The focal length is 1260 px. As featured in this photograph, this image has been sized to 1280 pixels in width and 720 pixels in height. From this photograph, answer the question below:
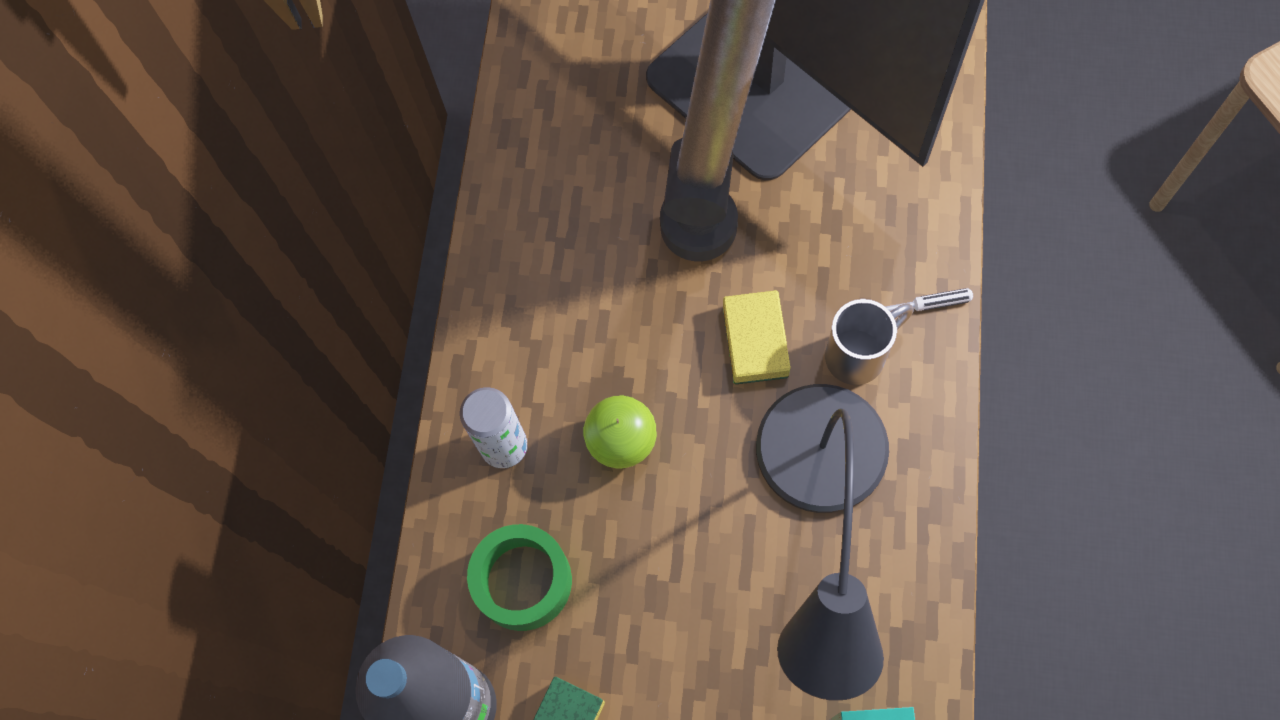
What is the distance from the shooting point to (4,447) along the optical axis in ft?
3.585

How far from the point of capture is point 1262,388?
2275 mm

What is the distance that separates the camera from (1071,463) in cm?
224.5

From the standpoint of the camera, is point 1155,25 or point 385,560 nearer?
point 385,560

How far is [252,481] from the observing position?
5.472 feet

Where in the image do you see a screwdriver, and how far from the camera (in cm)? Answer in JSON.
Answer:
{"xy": [939, 300], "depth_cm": 142.5}

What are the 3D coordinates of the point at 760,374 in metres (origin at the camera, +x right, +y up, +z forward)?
(0.133, -0.016, 1.394)

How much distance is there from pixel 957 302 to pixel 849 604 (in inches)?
20.57

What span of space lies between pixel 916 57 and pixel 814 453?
1.412ft

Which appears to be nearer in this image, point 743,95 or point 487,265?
point 743,95

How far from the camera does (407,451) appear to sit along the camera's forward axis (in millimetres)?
2309

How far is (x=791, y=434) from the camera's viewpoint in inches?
54.26

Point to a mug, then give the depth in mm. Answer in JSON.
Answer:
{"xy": [863, 338], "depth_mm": 1426}

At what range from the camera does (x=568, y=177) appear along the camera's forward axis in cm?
151.6

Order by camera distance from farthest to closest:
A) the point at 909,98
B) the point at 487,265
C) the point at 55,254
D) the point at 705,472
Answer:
the point at 487,265, the point at 705,472, the point at 909,98, the point at 55,254

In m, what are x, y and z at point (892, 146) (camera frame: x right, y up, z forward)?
(0.303, 0.256, 1.510)

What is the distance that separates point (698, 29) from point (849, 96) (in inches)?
11.18

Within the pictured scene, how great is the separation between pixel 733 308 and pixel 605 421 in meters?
0.204

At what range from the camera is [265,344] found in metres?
1.673
